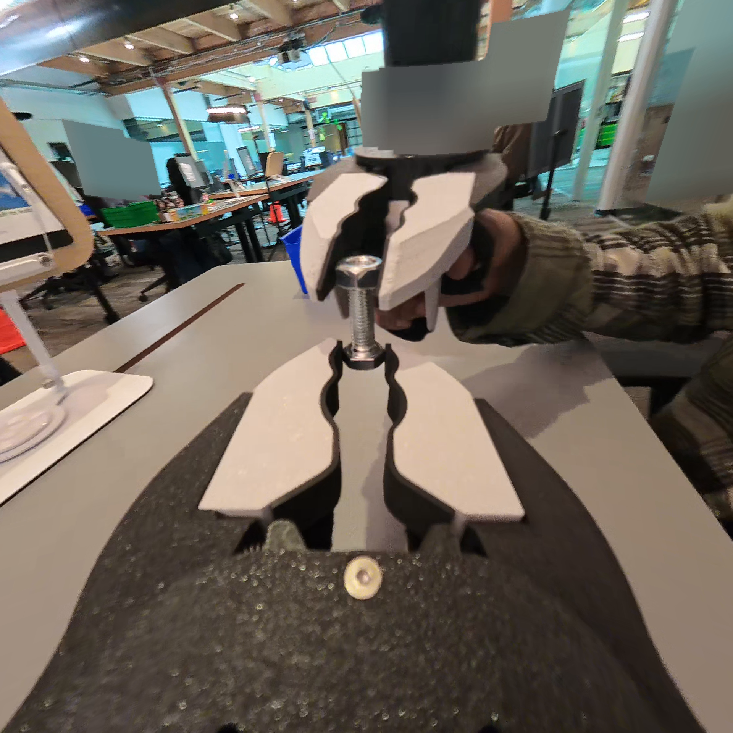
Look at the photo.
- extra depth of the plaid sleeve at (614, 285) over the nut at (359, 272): 156 mm.
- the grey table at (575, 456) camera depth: 229 mm.
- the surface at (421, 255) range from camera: 106 mm.
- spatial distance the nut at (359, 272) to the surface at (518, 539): 88 mm.
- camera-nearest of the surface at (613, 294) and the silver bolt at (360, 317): The silver bolt at (360, 317).
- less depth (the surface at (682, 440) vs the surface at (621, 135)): The surface at (682, 440).
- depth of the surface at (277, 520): 63 mm.
